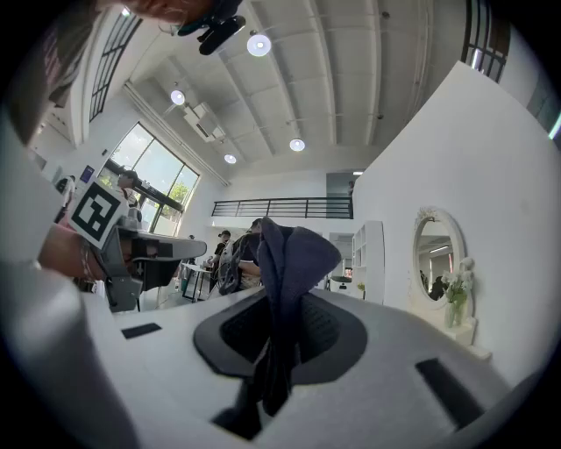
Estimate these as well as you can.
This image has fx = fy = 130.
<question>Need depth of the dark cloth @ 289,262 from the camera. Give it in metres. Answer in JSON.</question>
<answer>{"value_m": 0.095}</answer>
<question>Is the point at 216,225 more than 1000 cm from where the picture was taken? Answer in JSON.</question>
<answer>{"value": false}</answer>
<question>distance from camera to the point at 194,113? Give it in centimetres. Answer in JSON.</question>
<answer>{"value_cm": 328.5}</answer>
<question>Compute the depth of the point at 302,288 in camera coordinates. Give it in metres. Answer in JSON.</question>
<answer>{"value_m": 0.090}</answer>
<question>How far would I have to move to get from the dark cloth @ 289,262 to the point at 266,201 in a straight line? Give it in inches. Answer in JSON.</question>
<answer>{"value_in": 210.9}</answer>
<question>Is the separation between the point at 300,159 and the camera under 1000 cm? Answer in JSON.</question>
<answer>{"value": true}</answer>
